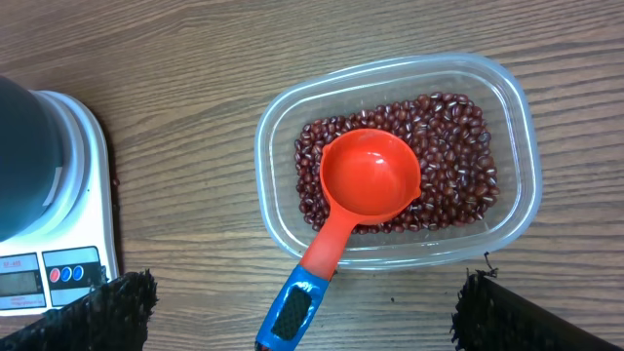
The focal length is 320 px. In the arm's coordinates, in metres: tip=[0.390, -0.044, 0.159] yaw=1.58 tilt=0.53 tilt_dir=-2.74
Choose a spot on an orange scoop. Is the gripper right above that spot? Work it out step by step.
Orange scoop: at (369, 162)
Going straight down, the gripper lands at: (344, 242)
Gap right in the image ~ 0.012 m
Gap up in the image ~ 0.051 m
Image right, in the arm's axes = (cos(yaw), sin(yaw)) = (cos(1.58), sin(1.58)) = (-0.009, 1.000)
Image up, in the arm's axes = (-sin(yaw), cos(yaw)) = (-1.000, -0.009)
Move = gap right * image right + gap up * image up = 0.012 * (-0.009, 1.000) + 0.051 * (-1.000, -0.009) = (-0.051, 0.012) m
Goal = tip + move = (0.390, -0.044) + (-0.051, 0.012) = (0.339, -0.032) m
Distance to move = sqrt((-0.051)**2 + 0.012**2) = 0.052 m
Lined up (within 0.02 m)? 0.052 >= 0.02, so no
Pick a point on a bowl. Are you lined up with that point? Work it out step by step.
Bowl: at (382, 82)
Going straight down, the gripper lands at: (344, 242)
Gap right in the image ~ 0.023 m
Gap up in the image ~ 0.097 m
Image right, in the arm's axes = (cos(yaw), sin(yaw)) = (cos(1.58), sin(1.58)) = (-0.009, 1.000)
Image up, in the arm's axes = (-sin(yaw), cos(yaw)) = (-1.000, -0.009)
Move = gap right * image right + gap up * image up = 0.023 * (-0.009, 1.000) + 0.097 * (-1.000, -0.009) = (-0.097, 0.022) m
Goal = tip + move = (0.390, -0.044) + (-0.097, 0.022) = (0.293, -0.022) m
Distance to move = sqrt((-0.097)**2 + 0.022**2) = 0.099 m
Lined up (within 0.02 m)? 0.099 >= 0.02, so no
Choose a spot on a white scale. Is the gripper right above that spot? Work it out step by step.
White scale: at (57, 257)
Going straight down, the gripper lands at: (344, 242)
Gap right in the image ~ -0.284 m
Gap up in the image ~ -0.034 m
Image right, in the arm's axes = (cos(yaw), sin(yaw)) = (cos(1.58), sin(1.58)) = (-0.009, 1.000)
Image up, in the arm's axes = (-sin(yaw), cos(yaw)) = (-1.000, -0.009)
Move = gap right * image right + gap up * image up = -0.284 * (-0.009, 1.000) + (-0.034) * (-1.000, -0.009) = (0.037, -0.284) m
Goal = tip + move = (0.390, -0.044) + (0.037, -0.284) = (0.427, -0.328) m
Distance to move = sqrt(0.037**2 + (-0.284)**2) = 0.286 m
Lined up (within 0.02 m)? 0.286 >= 0.02, so no
